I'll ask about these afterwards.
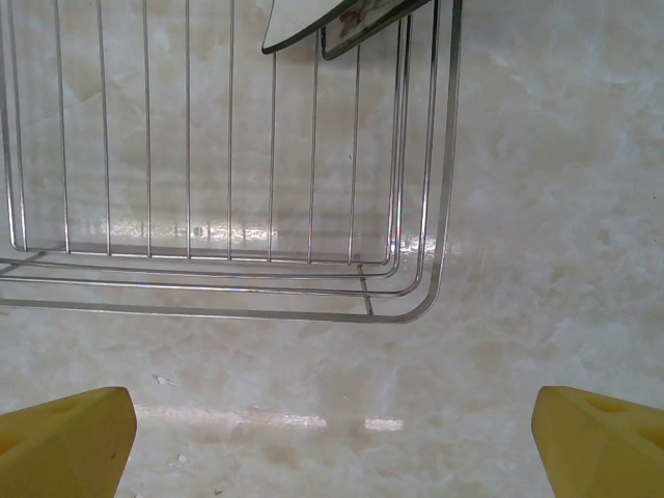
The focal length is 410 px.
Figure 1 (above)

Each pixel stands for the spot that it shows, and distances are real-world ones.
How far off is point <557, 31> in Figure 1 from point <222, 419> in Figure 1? 16.1 inches
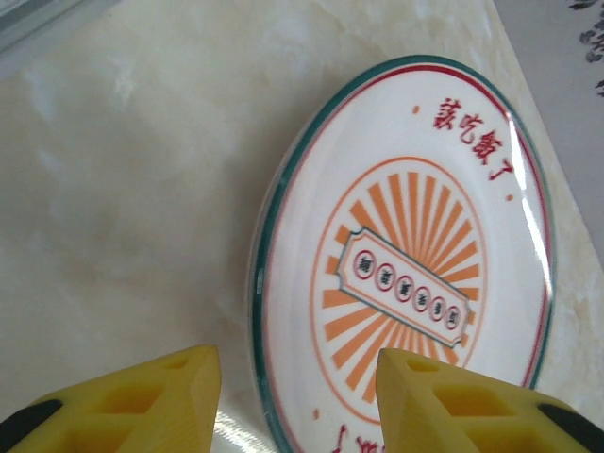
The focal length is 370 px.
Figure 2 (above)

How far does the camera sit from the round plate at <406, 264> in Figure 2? 7.2 inches
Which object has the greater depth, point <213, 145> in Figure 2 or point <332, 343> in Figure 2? point <332, 343> in Figure 2
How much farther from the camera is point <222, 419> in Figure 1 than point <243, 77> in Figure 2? 8.1 inches
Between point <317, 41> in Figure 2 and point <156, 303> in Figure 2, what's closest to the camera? point <156, 303> in Figure 2
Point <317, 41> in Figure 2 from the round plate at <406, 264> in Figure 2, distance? 4.3 inches
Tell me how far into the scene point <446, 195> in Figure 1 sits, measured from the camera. 11.1 inches
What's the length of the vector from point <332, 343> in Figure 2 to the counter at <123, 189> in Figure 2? 4.0 inches
